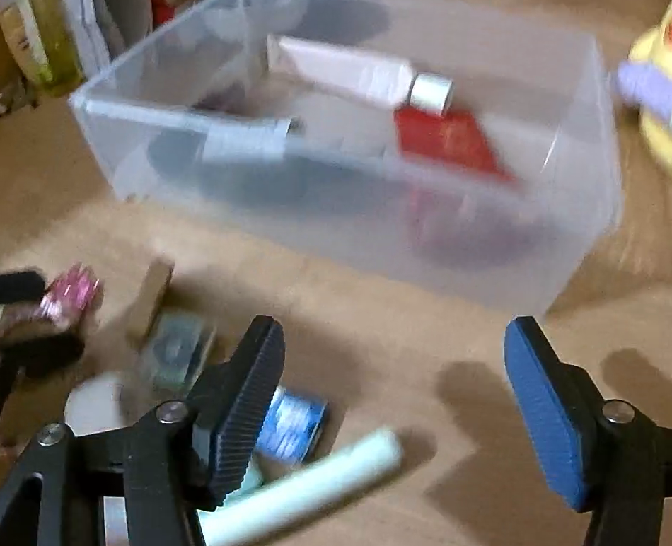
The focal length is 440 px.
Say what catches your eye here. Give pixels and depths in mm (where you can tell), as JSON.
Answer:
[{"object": "pink tube", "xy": [357, 76], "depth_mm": 276}, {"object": "pale green tube", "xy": [300, 491], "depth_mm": 140}, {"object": "red packet", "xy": [447, 141], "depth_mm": 245}, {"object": "clear plastic bin", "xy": [576, 201]}]

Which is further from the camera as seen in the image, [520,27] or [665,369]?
[520,27]

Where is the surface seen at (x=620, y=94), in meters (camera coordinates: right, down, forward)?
(0.172, -0.106, 0.208)

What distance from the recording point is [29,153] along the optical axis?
0.972 feet

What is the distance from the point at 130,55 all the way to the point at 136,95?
0.024 metres

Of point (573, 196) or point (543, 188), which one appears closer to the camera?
point (573, 196)

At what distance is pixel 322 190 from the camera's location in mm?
168

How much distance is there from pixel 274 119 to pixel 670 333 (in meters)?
0.273

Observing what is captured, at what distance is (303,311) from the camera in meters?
0.199

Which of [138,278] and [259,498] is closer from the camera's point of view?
[259,498]

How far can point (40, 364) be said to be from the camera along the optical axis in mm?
160

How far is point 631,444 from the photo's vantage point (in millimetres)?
59

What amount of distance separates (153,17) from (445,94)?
27.0 centimetres

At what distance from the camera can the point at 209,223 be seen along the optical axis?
0.233 m

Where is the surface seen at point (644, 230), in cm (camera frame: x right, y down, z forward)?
(17.6, -2.0, 20.5)

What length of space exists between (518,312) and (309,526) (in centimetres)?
12.7

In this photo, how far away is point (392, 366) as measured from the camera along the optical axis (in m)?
0.180

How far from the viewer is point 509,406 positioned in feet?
0.535
